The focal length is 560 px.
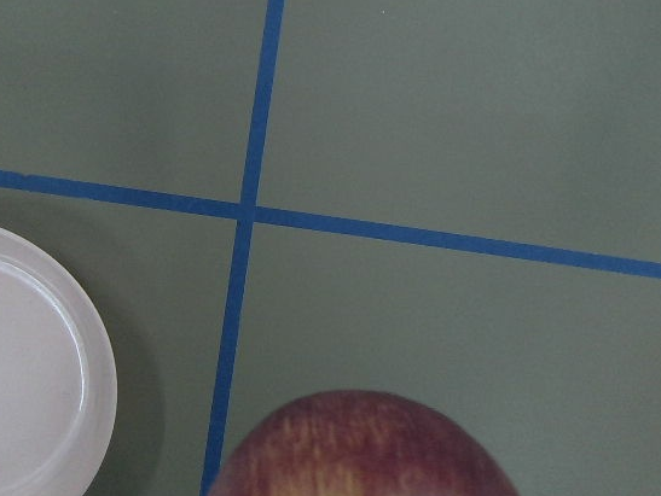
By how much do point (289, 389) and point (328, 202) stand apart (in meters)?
0.122

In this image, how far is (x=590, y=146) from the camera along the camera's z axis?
1.225ft

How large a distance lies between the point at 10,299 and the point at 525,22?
0.365 m

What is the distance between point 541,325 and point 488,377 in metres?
0.049

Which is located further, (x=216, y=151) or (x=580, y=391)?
(x=580, y=391)

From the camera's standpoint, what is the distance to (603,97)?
37.3 cm

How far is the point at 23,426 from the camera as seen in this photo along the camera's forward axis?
33.5 cm

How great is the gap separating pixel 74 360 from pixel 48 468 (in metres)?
0.067

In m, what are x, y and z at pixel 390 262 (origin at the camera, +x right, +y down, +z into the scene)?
(0.039, 0.009, 0.363)

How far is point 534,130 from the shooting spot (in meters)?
0.369

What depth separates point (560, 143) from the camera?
1.218ft

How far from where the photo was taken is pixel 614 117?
1.228 ft

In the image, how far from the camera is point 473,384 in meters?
0.373

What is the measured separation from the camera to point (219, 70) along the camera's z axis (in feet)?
1.129

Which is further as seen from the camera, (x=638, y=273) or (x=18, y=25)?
(x=638, y=273)

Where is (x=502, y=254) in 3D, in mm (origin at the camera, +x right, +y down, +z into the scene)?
(112, 4, 371)

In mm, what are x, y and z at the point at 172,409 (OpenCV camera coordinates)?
(-100, 102, 351)

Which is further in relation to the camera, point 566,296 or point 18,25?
point 566,296

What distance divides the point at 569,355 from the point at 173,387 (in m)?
0.260

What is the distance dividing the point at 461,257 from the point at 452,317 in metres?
0.040

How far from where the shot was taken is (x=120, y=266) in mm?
343
